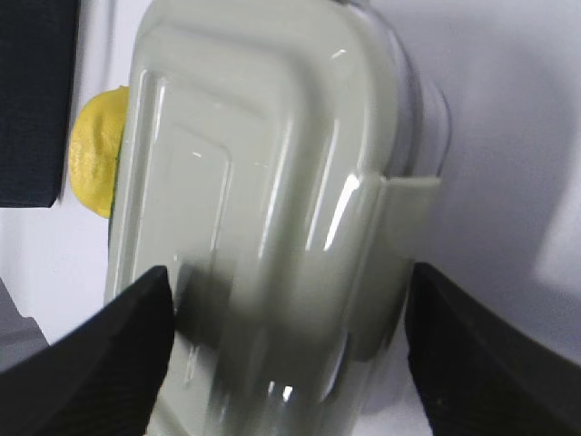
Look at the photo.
Q1. How far does the lid located at (263, 182) lie from the point of view of this shot in centimeters? Digits only.
A1. 8.7

Q2. What depth does the camera see point (500, 34) at in centimeters? Digits only.
A2. 10.9

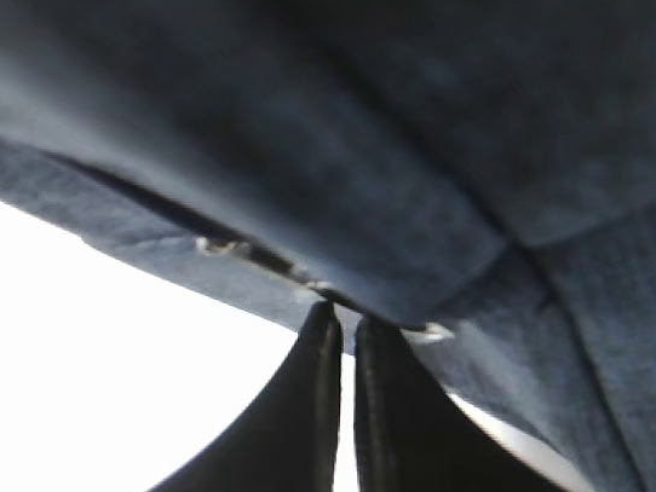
Q3. How far does point (266, 357) lie from the point of view of this shot in centimeters? Digits only.
A3. 20.1

Q4. What depth does the camera see point (241, 486) at in centimeters? Digits only.
A4. 6.4

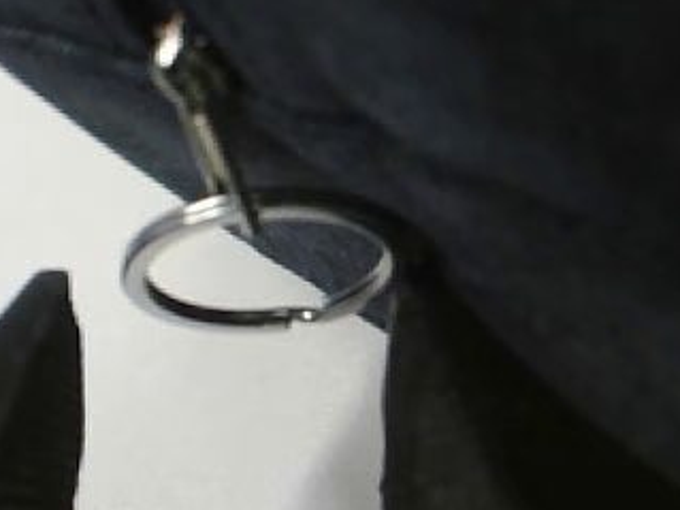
Q5. How far does point (548, 459) lie from the point of view of this shot in centimeters? Digits only.
A5. 8.4

Q6. What depth does the camera see point (227, 508) at in centimeters? Digits only.
A6. 16.8

